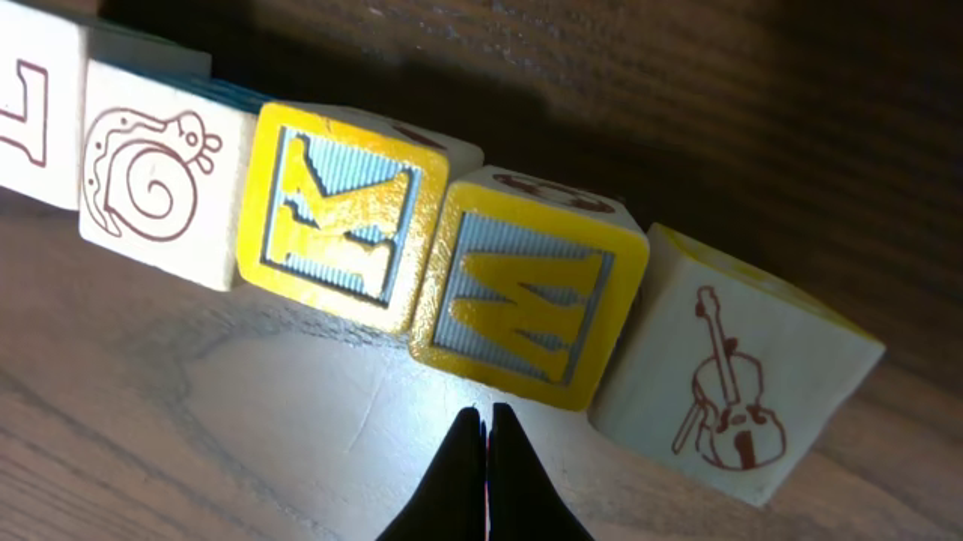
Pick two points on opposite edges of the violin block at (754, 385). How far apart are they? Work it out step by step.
True size ≈ 3.0 cm
Endpoints: (627, 329), (828, 419)
Size in pixels = sqrt((828 - 627)^2 + (419 - 329)^2) = 220 px
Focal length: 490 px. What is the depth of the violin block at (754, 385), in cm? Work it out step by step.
Depth = focal length * true size / size in pixels = 490 * 3.0 / 220 = 6.7 cm
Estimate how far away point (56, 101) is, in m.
0.079
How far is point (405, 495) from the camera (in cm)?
12.2
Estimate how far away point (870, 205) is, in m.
0.086
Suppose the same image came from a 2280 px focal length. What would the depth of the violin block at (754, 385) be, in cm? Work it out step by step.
Depth = focal length * true size / size in pixels = 2280 * 3.0 / 220 = 31.1 cm
